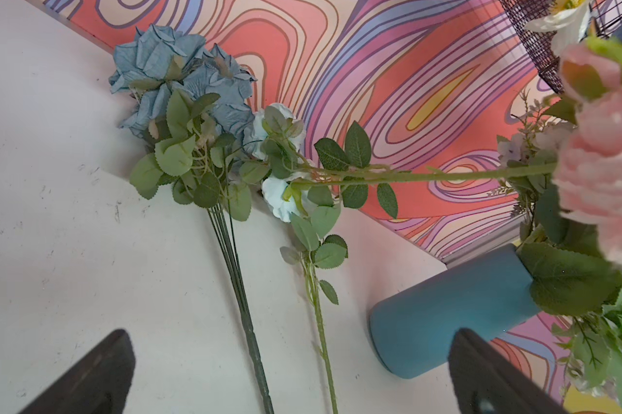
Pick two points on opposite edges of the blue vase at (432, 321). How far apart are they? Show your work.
Real size ≈ 20.8 cm
Opposite edges: (375, 349), (530, 275)
Apparent size = √((530 − 375)² + (349 − 275)²) = 172 px
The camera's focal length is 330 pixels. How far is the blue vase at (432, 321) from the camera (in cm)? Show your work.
Distance = focal length × real size / apparent size = 330 × 20.8 / 172 = 39.9 cm
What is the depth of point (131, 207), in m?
0.316
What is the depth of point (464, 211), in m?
0.789
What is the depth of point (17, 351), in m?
0.204
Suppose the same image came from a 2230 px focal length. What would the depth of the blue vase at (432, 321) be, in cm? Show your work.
Distance = focal length × real size / apparent size = 2230 × 20.8 / 172 = 269.7 cm
